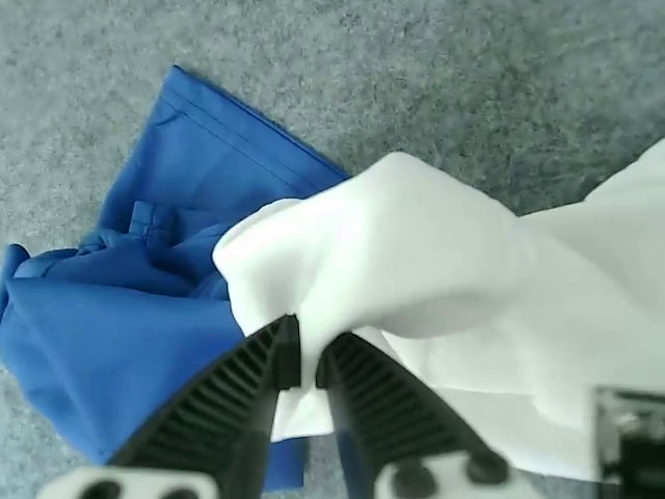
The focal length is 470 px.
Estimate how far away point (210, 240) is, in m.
0.188
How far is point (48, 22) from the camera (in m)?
0.266
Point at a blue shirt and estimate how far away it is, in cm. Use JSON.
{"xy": [126, 301], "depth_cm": 16.2}
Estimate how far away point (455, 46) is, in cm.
20.5
